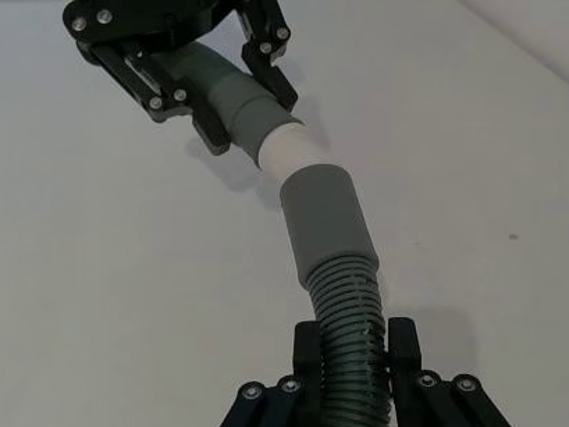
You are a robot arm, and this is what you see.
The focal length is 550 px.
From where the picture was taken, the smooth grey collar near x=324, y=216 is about 0.176 metres away.
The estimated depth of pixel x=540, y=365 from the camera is 0.274 metres.
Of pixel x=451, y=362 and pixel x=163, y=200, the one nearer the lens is pixel x=451, y=362.
